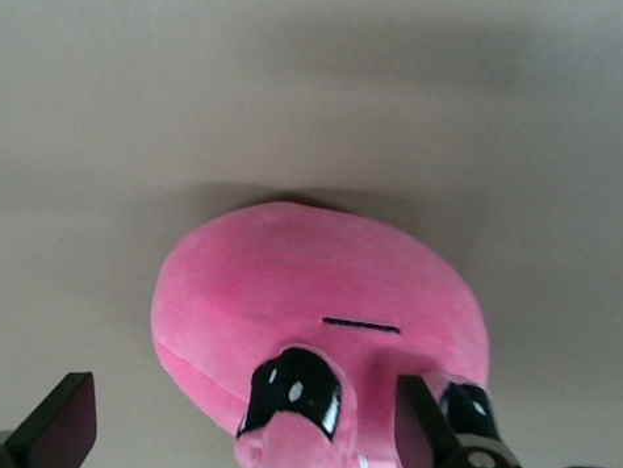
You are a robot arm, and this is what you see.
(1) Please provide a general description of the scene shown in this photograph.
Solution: A pink plush toy with black and white embroidered details rests on a plain, light greyish-beige surface. Dark gripper fingers are visible at the lower left and lower right of the view. No other distinct objects are apparent on the surface.
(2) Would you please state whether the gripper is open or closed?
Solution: The gripper is open, with its fingers spread apart.
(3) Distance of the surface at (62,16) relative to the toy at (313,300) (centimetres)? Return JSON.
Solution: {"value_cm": 21.3}
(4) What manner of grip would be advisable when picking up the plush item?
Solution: A gentle, wide grip
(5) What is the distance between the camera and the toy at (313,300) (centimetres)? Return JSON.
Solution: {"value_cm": 22.3}
